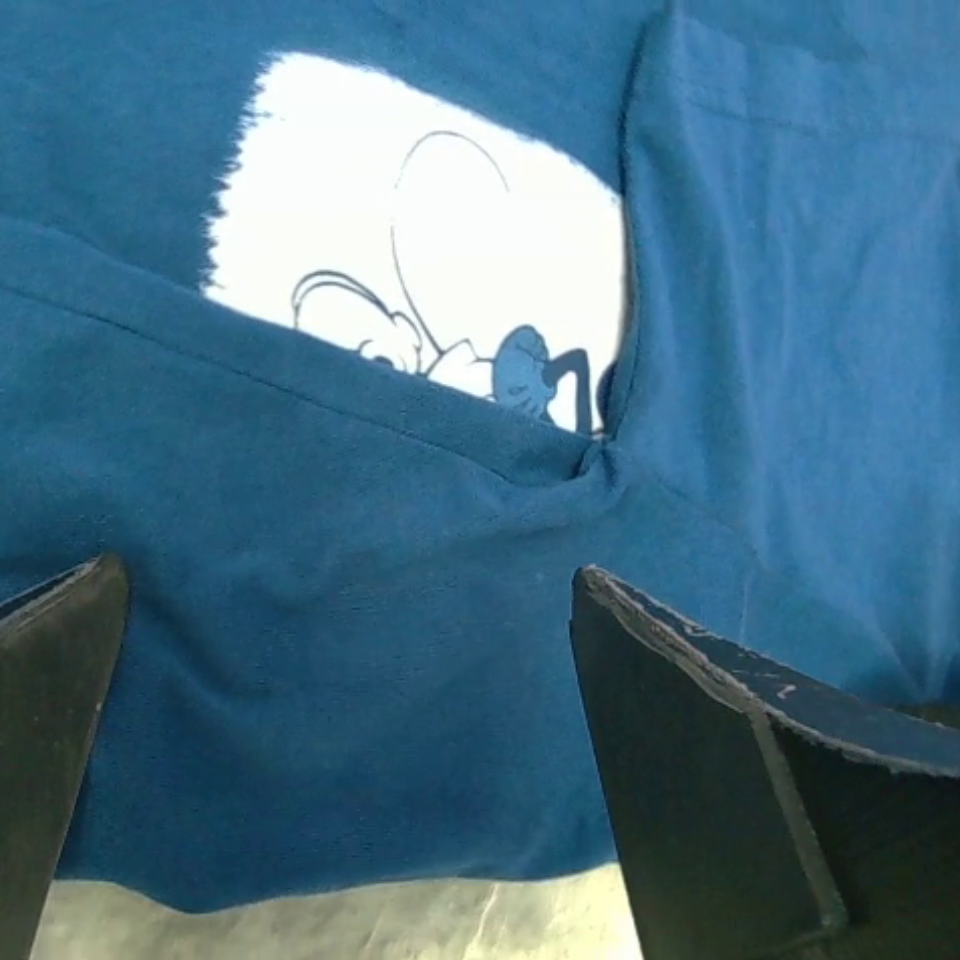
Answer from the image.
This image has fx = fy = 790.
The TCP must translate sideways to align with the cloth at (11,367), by 6 centimetres left.
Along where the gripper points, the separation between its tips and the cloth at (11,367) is 3 centimetres.
